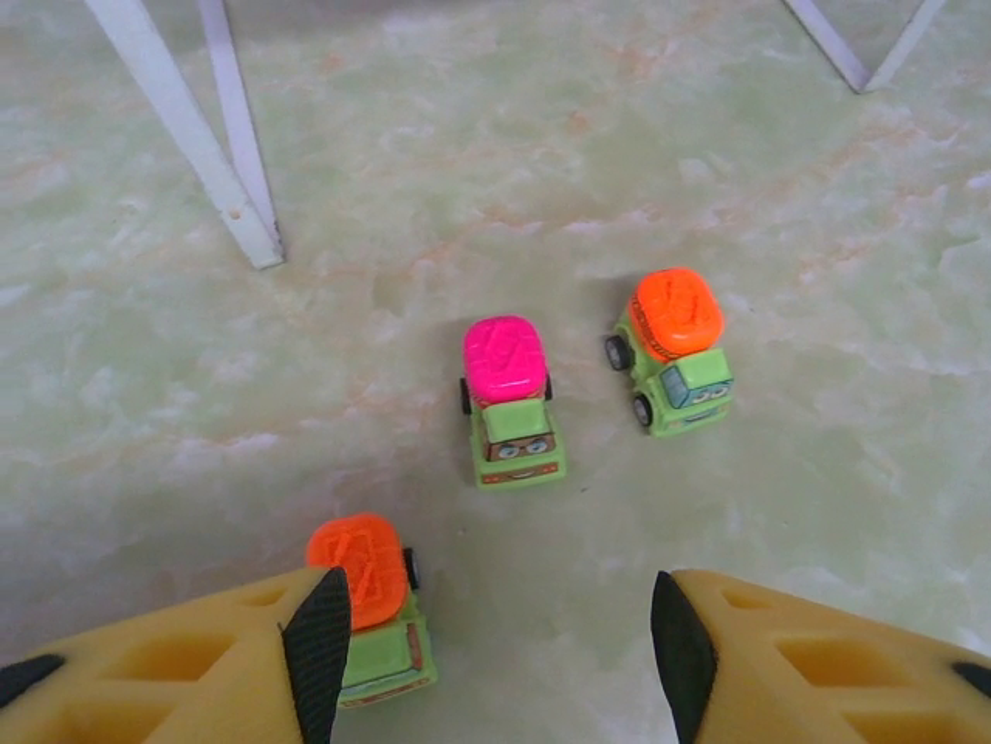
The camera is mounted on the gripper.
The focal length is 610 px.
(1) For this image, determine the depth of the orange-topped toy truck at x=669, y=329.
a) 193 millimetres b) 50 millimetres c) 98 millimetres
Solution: a)
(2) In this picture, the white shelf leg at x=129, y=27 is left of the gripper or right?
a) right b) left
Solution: b)
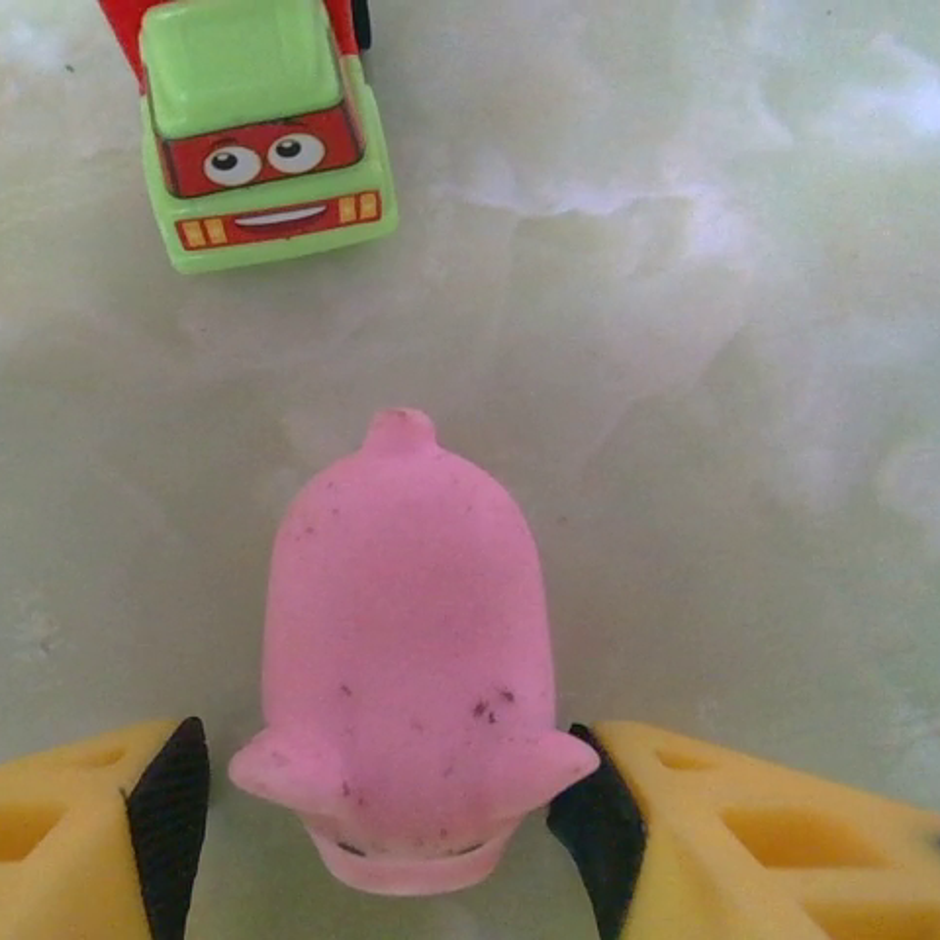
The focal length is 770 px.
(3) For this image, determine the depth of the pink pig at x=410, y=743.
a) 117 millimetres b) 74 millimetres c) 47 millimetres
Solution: b)
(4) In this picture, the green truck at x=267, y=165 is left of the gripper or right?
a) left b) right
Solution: a)
